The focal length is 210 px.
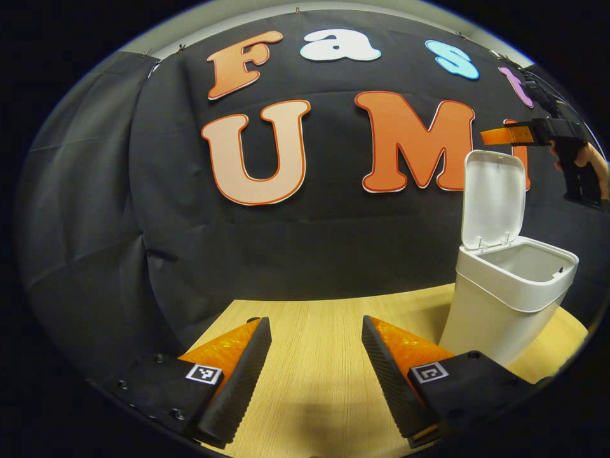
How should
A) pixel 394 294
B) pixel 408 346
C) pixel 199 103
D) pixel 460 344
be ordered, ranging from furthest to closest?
pixel 394 294
pixel 199 103
pixel 460 344
pixel 408 346

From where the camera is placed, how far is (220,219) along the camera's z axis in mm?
550

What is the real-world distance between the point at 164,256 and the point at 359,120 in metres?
0.670

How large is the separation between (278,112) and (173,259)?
54.7cm

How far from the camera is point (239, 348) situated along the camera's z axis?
0.091 meters

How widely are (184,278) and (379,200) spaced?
62.8 cm

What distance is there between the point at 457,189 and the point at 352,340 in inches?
20.95

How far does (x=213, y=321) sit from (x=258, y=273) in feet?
0.946

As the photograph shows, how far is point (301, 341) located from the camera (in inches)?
17.08

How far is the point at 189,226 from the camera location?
54.3cm

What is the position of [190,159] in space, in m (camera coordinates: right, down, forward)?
(-0.336, -0.230, 0.494)

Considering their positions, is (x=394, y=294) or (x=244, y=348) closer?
(x=244, y=348)

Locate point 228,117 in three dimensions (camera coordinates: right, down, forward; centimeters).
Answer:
(-20.8, -33.7, 43.9)

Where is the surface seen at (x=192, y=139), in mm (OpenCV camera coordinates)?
(-333, -296, 476)

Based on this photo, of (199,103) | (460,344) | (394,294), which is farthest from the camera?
(394,294)

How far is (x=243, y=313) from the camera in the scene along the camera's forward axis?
58.0cm

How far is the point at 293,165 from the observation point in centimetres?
47.1

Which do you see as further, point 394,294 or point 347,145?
point 394,294

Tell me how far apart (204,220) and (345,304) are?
520mm

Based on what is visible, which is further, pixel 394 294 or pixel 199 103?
pixel 394 294

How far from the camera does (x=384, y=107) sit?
15.21 inches

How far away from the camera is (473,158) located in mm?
230

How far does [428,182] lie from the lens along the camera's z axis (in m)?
0.446
